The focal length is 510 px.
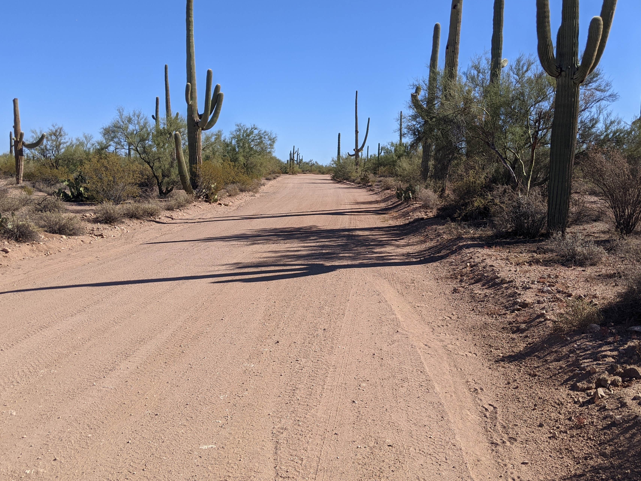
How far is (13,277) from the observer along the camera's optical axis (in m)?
8.84

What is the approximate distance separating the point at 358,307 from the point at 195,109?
18.3 metres

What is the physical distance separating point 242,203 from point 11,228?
596 inches

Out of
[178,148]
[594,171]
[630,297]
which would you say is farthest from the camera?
[178,148]

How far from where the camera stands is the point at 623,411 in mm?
3913

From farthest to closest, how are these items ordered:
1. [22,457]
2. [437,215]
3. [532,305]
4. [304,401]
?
[437,215], [532,305], [304,401], [22,457]

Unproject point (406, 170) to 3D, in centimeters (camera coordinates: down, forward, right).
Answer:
(-401, 2900, 498)

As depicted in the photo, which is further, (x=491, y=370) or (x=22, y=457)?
(x=491, y=370)

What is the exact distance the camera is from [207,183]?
2398cm

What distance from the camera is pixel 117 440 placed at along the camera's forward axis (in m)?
3.79

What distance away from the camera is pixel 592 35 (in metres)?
9.79

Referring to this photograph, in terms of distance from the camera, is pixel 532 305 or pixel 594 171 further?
pixel 594 171

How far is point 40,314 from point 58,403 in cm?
281

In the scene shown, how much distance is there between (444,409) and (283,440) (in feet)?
4.75

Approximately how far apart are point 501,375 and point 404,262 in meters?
5.73

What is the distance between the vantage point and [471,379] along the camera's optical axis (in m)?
5.00

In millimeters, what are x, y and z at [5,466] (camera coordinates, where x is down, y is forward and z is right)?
(1509, 3462, -2103)

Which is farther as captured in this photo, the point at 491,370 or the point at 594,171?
the point at 594,171

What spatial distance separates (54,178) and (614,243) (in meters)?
29.5

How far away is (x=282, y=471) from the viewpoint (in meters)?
3.45

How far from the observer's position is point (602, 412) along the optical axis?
4.02 m

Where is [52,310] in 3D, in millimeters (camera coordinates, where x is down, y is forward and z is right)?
(942, 6946, -3612)

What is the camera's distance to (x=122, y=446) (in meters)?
3.70
